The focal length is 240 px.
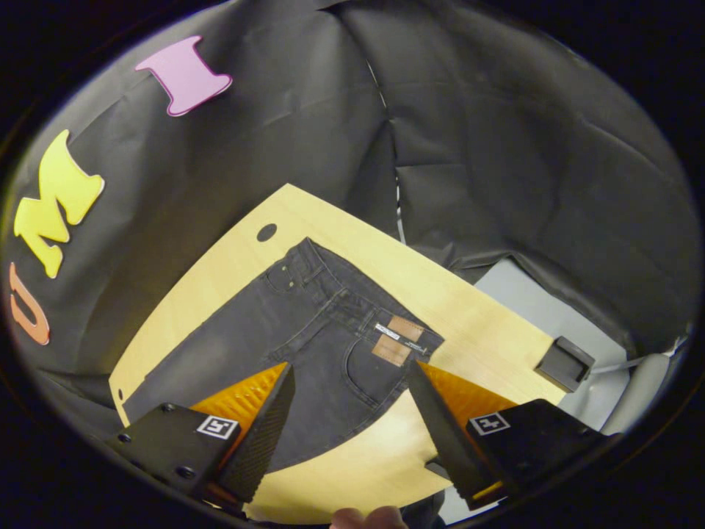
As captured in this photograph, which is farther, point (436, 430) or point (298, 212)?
point (298, 212)

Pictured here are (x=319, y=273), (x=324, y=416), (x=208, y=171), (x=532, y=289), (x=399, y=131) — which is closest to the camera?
(x=324, y=416)

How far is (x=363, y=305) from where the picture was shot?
0.977ft

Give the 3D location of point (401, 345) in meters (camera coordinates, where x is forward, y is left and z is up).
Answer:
(0.248, -0.055, -0.103)

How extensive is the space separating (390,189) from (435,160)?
0.229 meters

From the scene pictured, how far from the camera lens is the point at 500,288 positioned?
3.105 ft

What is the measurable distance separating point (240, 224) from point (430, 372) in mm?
605

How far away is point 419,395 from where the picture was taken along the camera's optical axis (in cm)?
11.5

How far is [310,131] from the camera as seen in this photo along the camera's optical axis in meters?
0.551

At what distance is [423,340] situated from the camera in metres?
0.241

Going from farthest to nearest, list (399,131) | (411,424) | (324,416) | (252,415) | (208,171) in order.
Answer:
(399,131)
(208,171)
(324,416)
(411,424)
(252,415)

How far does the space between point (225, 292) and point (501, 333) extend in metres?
0.488

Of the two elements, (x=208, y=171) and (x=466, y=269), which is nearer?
(x=208, y=171)

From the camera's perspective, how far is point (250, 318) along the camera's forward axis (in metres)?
0.352

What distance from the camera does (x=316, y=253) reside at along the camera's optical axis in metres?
0.387

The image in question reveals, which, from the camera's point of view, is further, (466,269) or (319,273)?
(466,269)

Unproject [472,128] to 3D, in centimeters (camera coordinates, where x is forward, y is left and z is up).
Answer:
(52.3, -35.6, 45.9)

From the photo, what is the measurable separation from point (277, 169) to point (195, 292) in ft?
1.386

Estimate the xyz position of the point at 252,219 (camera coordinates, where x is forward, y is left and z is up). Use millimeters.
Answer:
(569, 262, 136)

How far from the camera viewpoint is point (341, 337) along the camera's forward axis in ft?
0.921

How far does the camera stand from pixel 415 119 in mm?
593

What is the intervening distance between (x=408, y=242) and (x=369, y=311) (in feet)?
2.801

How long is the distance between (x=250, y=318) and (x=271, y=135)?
50.2 centimetres
